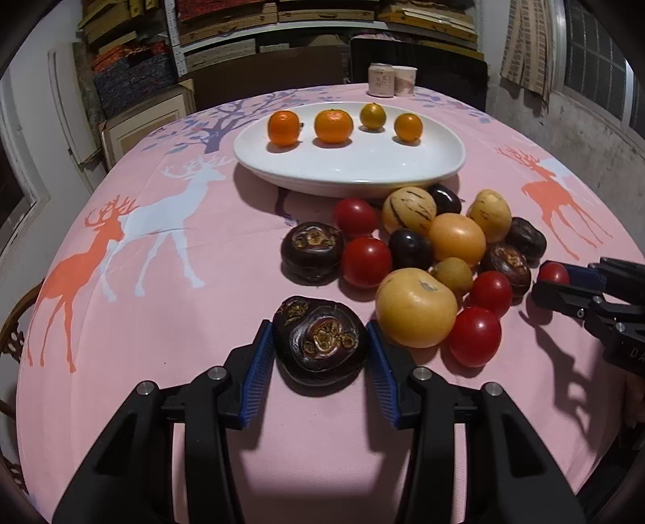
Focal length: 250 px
the dark brown ribbed fruit at (321, 341) to the large yellow fruit at (417, 308) straight line: 4 centimetres.
distance from camera to the spot at (256, 470): 8 centimetres.
the large yellow fruit at (417, 308) depth estimate: 10 centimetres.
lens-to-spot at (477, 96) distance: 115 centimetres.
camera depth of the dark brown ribbed fruit at (321, 341): 11 centimetres.
